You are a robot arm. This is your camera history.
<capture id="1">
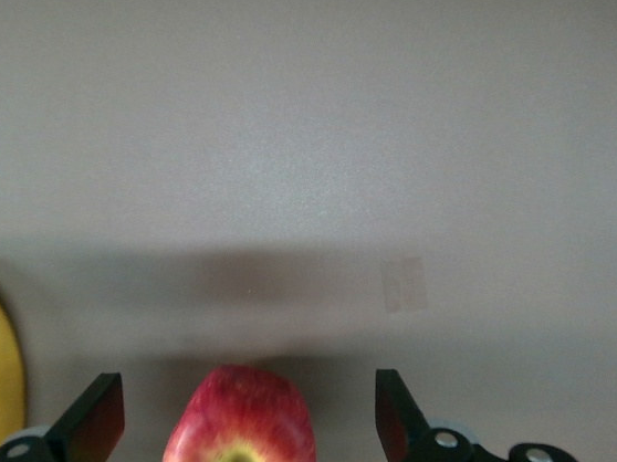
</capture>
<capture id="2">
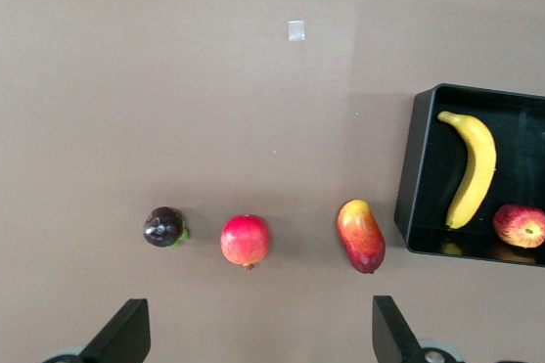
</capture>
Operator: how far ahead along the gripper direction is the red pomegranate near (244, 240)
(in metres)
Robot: 0.404
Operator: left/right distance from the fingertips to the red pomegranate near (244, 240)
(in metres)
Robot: 0.055 left
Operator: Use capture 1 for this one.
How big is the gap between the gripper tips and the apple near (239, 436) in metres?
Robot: 0.027
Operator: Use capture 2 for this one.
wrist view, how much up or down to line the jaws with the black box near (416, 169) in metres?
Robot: 0.019 up
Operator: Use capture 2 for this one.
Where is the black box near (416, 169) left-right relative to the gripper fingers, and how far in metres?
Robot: 0.195 right
